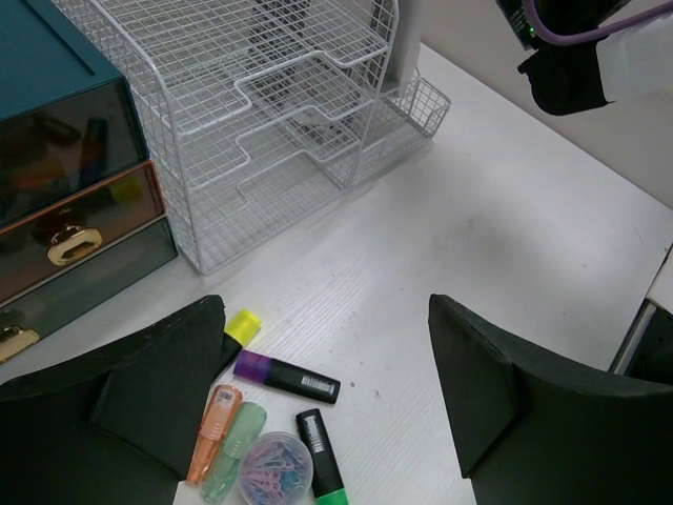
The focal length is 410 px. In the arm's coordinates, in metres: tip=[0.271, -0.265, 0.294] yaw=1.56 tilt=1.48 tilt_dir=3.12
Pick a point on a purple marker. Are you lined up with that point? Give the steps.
Purple marker: at (260, 368)
Spot straight below the gripper: (289, 430)
Gap right in the picture ≈ -0.030 m
Gap up in the picture ≈ 0.063 m
Picture right, in the arm's axes = (cos(yaw), sin(yaw)) = (cos(1.56), sin(1.56)) = (0.011, 1.000)
Picture up, in the arm's axes = (-sin(yaw), cos(yaw)) = (-1.000, 0.011)
Move = gap right · picture right + gap up · picture up = -0.030 · (0.011, 1.000) + 0.063 · (-1.000, 0.011) = (-0.063, -0.029) m
Goal = tip + move = (0.271, -0.265) + (-0.063, -0.029) = (0.208, -0.294) m
Distance to move = √((-0.063)² + (-0.029)²) = 0.069 m
Lined up (within 0.02 m)? 0.069 ≥ 0.02, so no
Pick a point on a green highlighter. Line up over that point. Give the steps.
Green highlighter: at (250, 418)
Spot straight below the gripper: (289, 430)
Gap right in the picture ≈ -0.034 m
Gap up in the picture ≈ 0.017 m
Picture right, in the arm's axes = (cos(yaw), sin(yaw)) = (cos(1.56), sin(1.56)) = (0.011, 1.000)
Picture up, in the arm's axes = (-sin(yaw), cos(yaw)) = (-1.000, 0.011)
Move = gap right · picture right + gap up · picture up = -0.034 · (0.011, 1.000) + 0.017 · (-1.000, 0.011) = (-0.017, -0.034) m
Goal = tip + move = (0.271, -0.265) + (-0.017, -0.034) = (0.254, -0.299) m
Distance to move = √((-0.017)² + (-0.034)²) = 0.038 m
Lined up already (within 0.02 m)? 0.038 ≥ 0.02, so no
